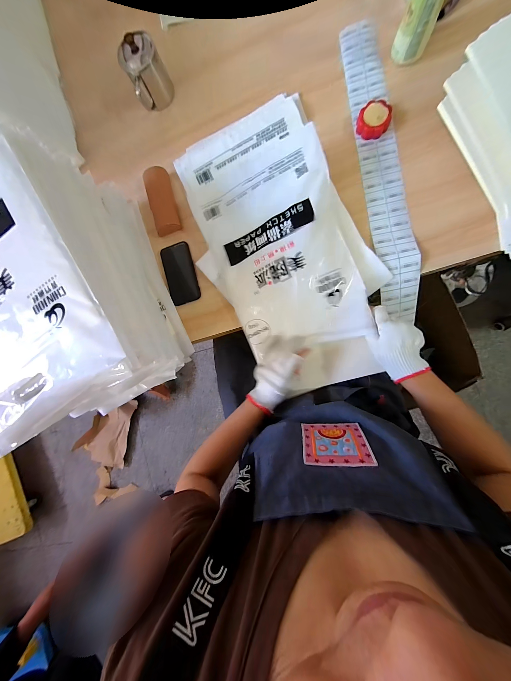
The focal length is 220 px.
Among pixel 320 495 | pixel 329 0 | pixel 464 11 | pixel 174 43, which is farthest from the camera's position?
pixel 174 43

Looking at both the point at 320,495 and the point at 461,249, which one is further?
the point at 461,249

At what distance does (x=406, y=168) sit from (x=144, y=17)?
78.4 cm

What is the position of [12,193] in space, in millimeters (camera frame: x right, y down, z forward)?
(-363, -220, 333)

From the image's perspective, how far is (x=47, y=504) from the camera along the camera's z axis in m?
1.538

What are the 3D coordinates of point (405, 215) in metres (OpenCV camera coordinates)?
(0.317, -0.265, 0.470)

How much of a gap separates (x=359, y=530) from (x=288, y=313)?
36.0 centimetres

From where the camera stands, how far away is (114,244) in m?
0.466

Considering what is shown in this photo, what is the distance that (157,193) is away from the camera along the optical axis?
52.9 cm

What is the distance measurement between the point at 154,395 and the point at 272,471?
1337mm

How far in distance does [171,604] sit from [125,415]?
58.07 inches

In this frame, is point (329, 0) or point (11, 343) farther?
point (329, 0)

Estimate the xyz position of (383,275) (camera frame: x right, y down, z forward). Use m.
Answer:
(0.268, -0.137, 0.466)

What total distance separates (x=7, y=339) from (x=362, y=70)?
2.828 feet

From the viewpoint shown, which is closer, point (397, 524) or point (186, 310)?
point (397, 524)

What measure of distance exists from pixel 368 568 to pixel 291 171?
0.586m

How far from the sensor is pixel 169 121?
0.582 metres

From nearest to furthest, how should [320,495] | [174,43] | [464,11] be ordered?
[320,495]
[464,11]
[174,43]

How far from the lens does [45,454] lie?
1520 millimetres

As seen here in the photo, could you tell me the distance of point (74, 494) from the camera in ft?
5.018

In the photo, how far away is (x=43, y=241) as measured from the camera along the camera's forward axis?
12.87 inches

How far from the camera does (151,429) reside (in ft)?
4.708

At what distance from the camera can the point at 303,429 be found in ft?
1.057
